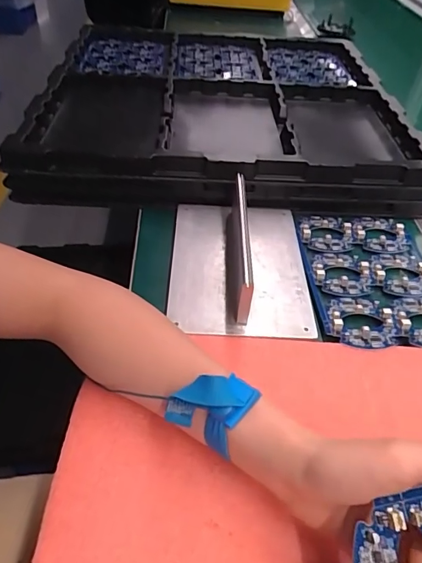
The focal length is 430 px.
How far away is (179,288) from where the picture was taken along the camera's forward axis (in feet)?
1.375

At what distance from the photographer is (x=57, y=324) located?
0.321m

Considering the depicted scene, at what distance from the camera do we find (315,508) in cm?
24.3

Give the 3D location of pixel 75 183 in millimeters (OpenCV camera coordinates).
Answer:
(-159, -115, 506)

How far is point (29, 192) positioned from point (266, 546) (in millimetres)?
445

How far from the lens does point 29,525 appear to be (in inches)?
18.00

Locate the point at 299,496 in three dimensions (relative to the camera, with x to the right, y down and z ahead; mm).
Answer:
(51, 123, 245)

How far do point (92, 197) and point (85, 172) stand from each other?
0.112 feet

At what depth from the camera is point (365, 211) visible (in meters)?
0.537

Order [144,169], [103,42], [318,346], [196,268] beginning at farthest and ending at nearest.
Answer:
[103,42] → [144,169] → [196,268] → [318,346]

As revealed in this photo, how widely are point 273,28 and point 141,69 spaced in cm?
60.1

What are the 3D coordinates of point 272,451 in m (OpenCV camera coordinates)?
(0.036, 0.099, 0.252)

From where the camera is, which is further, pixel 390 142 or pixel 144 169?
pixel 390 142

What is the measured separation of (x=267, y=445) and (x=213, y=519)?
0.232ft

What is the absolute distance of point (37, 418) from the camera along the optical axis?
705mm

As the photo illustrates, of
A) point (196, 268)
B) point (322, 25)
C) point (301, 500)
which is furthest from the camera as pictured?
point (322, 25)

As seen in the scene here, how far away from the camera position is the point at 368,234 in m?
0.508

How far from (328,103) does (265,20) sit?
62.8 centimetres

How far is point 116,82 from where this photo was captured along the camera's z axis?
2.186 ft

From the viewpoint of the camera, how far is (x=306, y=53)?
0.798m

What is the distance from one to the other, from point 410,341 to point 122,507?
28.2cm

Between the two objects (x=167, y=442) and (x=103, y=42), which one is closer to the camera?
(x=167, y=442)

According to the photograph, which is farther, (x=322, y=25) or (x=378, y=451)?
(x=322, y=25)
